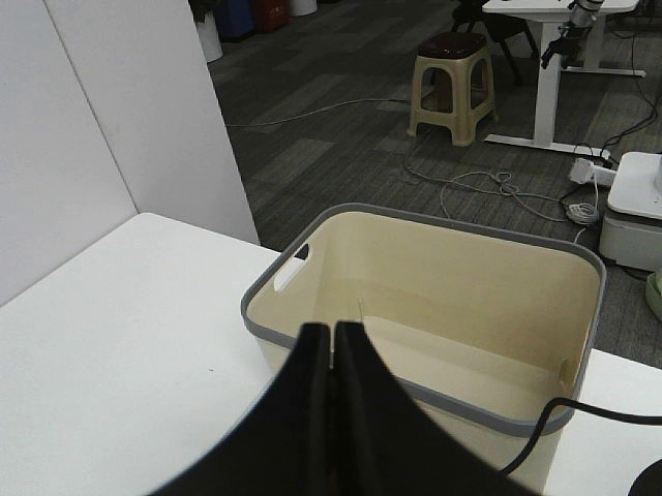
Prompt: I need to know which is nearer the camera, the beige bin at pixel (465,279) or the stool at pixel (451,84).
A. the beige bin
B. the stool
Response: A

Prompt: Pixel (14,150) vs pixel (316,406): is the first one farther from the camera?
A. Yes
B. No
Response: A

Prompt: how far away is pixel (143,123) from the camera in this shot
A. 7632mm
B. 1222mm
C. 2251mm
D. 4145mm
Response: B

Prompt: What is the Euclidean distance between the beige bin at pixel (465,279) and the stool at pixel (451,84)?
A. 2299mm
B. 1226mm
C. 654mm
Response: A

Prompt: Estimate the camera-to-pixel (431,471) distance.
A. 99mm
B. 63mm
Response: B

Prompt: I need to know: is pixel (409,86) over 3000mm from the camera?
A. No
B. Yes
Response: B

